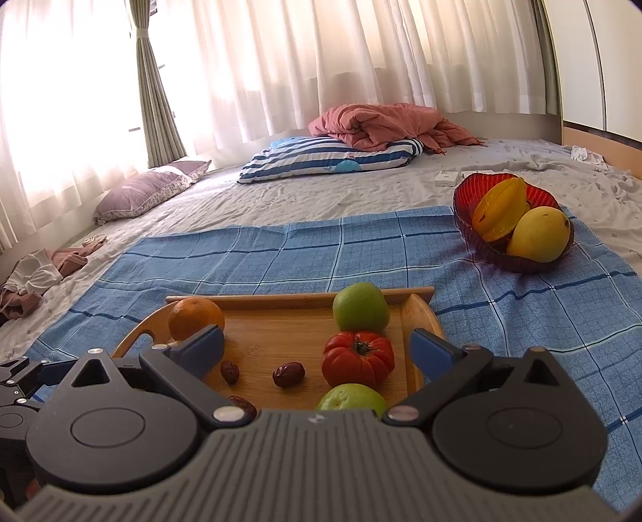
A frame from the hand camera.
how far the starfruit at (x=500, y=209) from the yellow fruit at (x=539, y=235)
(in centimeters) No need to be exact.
8 cm.
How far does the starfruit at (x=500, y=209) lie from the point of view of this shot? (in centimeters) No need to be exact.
38 cm.
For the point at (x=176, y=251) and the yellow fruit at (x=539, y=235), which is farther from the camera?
The point at (x=176, y=251).
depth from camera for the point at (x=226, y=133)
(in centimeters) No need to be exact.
156 cm.
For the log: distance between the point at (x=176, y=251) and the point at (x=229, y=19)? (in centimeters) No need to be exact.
144 cm.
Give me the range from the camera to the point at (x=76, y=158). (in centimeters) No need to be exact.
101 cm.
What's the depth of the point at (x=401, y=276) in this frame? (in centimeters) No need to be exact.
40 cm.
